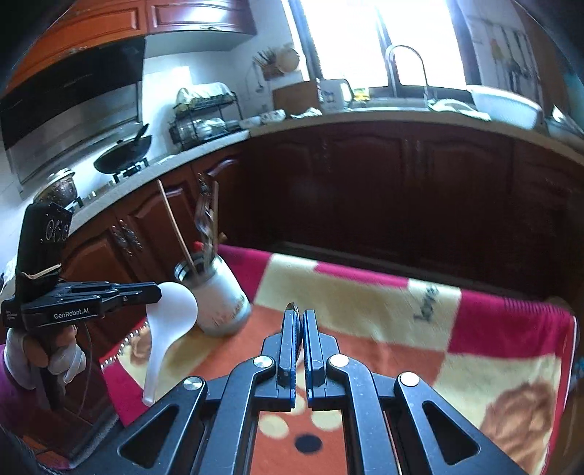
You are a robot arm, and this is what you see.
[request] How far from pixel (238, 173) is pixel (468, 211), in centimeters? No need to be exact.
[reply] 109
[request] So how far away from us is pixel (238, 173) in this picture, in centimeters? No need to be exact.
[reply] 109
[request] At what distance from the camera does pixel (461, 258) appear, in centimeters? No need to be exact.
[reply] 81
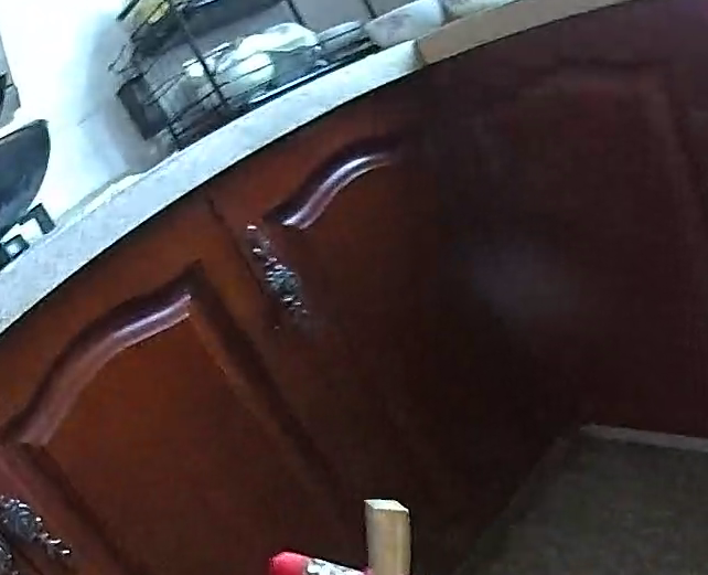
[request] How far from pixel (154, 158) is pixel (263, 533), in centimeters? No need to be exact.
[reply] 82
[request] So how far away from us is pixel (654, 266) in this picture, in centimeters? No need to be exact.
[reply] 87
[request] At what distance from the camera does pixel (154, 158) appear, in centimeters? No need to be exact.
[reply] 131
